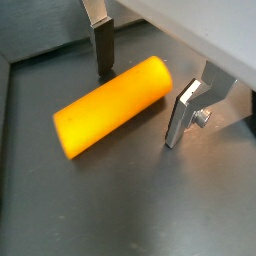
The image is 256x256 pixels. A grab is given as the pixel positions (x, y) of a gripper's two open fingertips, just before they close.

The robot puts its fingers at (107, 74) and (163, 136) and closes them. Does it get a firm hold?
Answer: Yes

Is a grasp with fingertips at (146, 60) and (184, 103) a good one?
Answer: No

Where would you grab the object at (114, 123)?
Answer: [[96, 83], [136, 150]]

